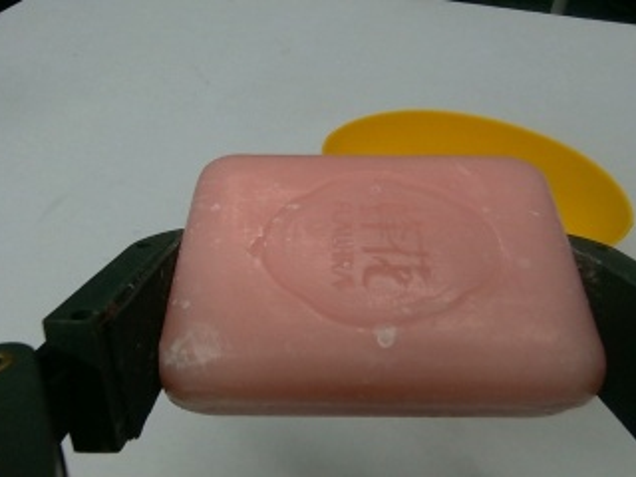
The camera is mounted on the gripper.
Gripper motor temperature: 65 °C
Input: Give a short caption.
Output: Gripper holding a bar of soap
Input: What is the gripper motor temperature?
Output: The gripper motor temperature is 65 °C.
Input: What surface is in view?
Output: It is a plain, pale, flat surface.
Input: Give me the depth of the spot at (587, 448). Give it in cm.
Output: 16.0 centimeters
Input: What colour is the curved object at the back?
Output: Yellow-orange
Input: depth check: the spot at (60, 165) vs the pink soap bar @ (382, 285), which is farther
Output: the spot at (60, 165)
